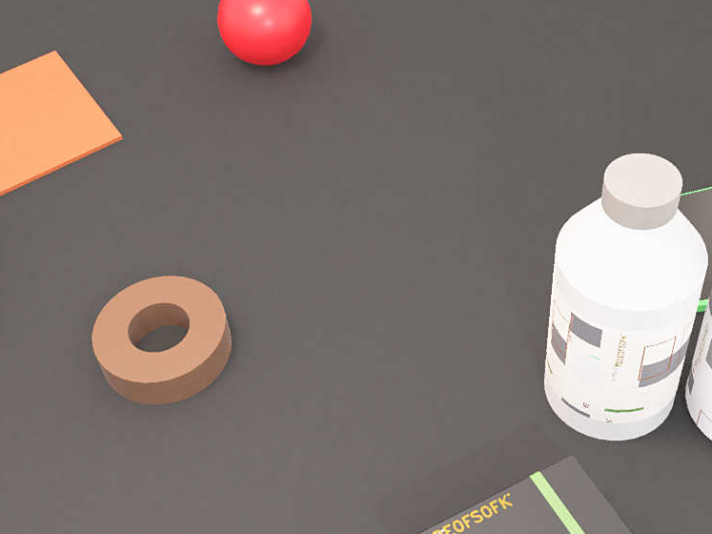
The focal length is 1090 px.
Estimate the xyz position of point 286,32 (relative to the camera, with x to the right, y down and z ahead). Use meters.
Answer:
(-0.044, -0.147, 0.686)

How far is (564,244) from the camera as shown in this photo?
0.461 m

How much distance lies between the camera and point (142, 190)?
652 mm

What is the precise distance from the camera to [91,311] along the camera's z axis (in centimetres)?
59.4

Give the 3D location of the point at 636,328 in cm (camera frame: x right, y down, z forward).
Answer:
(11.5, 2.5, 45.1)

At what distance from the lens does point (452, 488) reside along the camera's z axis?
50.6 centimetres

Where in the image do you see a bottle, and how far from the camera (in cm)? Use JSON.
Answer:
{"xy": [623, 302], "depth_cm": 44.2}

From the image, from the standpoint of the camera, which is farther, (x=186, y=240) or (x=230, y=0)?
(x=230, y=0)

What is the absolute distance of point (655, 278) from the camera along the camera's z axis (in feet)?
1.437

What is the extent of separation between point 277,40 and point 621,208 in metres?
0.325

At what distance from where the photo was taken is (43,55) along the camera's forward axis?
74.2 centimetres

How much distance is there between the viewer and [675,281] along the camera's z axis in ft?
1.446

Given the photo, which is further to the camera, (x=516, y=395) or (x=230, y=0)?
(x=230, y=0)

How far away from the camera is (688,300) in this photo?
448 millimetres

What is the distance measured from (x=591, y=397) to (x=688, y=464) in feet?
0.189

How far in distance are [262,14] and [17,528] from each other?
340mm

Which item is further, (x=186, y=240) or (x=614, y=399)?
(x=186, y=240)

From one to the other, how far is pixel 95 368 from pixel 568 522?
0.258m
